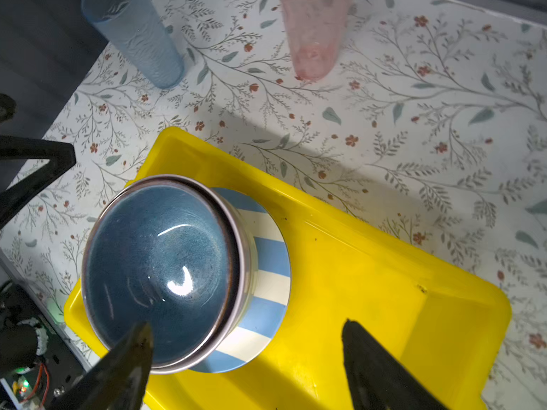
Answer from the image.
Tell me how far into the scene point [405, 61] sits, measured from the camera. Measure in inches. 13.9 inches
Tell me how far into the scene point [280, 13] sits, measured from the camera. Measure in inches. 15.7 inches
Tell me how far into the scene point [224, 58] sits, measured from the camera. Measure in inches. 15.6 inches
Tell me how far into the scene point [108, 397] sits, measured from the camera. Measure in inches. 2.5 inches
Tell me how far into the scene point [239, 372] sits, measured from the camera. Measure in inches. 11.8 inches
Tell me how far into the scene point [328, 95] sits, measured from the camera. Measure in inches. 14.2 inches
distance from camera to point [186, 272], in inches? 9.5 inches
